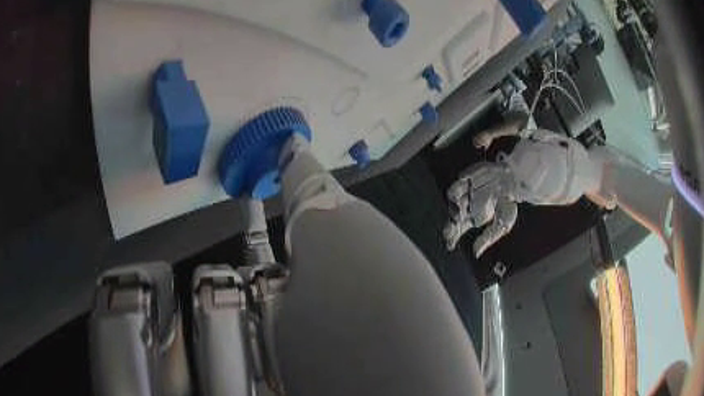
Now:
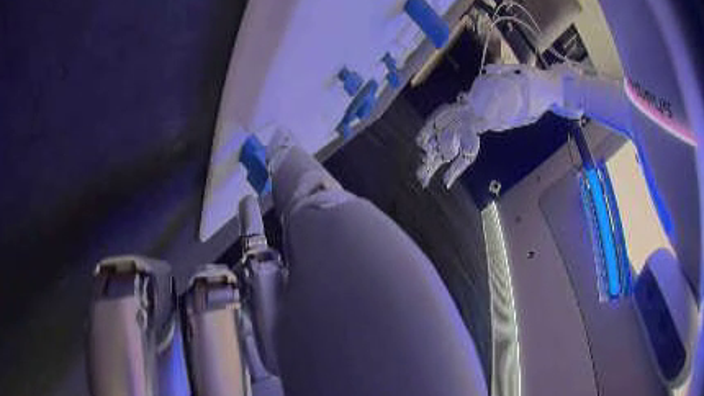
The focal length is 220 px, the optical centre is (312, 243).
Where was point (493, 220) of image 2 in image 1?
[494, 302]
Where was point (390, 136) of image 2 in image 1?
[405, 194]
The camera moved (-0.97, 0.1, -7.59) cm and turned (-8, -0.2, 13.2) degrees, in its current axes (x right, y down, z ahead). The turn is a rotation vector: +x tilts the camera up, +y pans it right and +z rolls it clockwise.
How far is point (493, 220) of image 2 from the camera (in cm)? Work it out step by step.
In image 1: (494, 302)
Lens distortion: too large to triangulate
Depth by eye: about 206.6 cm
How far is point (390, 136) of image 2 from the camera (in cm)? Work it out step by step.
In image 1: (405, 194)
Lens distortion: too large to triangulate
Depth by eye: about 151.5 cm
